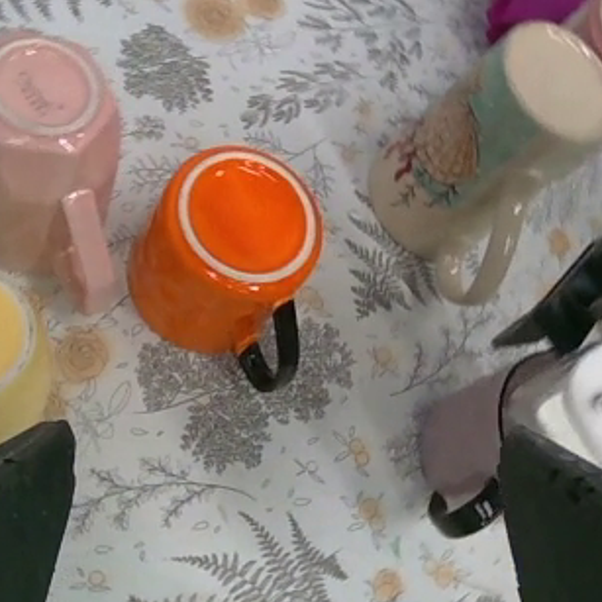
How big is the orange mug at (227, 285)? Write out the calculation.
Actual size ≈ 11.1 cm
Edge pixels: (193, 350), (290, 168)
Size in the image = sqrt((290 - 193)^2 + (350 - 168)^2) = 206 px
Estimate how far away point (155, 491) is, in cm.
40.0
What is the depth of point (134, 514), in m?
0.393
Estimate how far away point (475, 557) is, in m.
0.459
